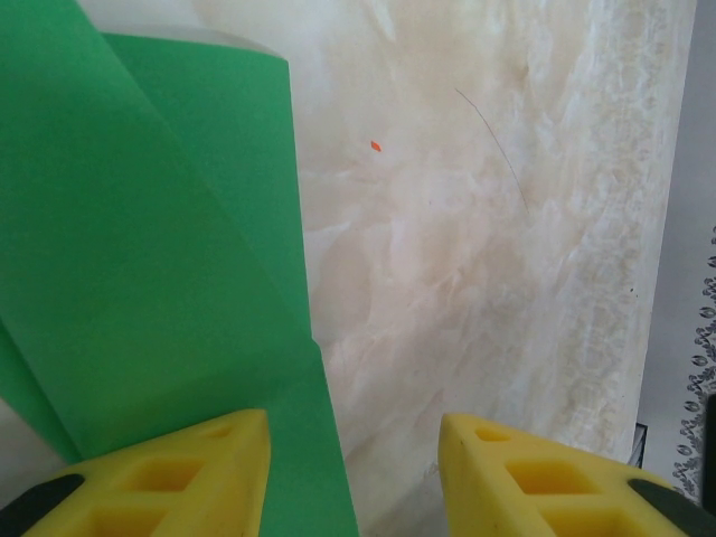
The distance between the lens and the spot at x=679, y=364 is 52.4 centimeters.
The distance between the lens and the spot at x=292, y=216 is 9.0 centimeters.
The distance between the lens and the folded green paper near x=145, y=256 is 6.7 centimeters.
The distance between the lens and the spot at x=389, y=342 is 13.1 centimeters.
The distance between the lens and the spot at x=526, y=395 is 22.2 centimeters.
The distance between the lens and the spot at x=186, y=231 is 7.0 centimeters.
